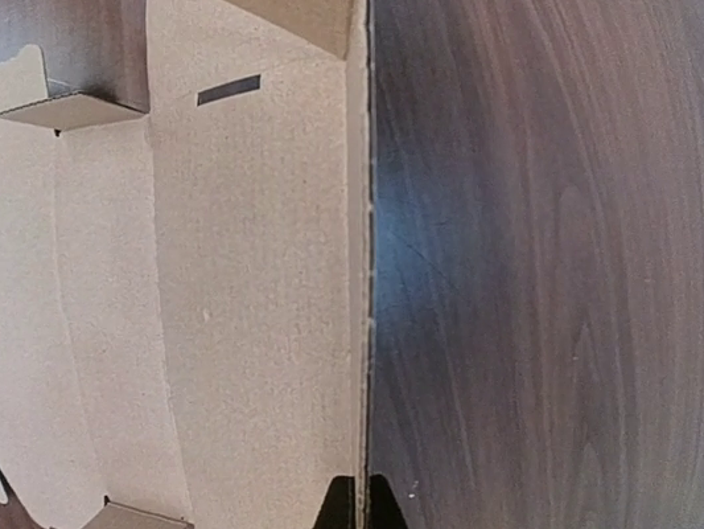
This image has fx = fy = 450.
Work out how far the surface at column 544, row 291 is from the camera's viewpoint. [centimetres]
26.5 cm
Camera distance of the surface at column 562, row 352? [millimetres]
271 mm
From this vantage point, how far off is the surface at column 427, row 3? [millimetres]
240 mm
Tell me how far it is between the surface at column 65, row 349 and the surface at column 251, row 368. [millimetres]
113 mm
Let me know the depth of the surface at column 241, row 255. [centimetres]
21.2 cm
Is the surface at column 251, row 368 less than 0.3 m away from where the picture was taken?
yes
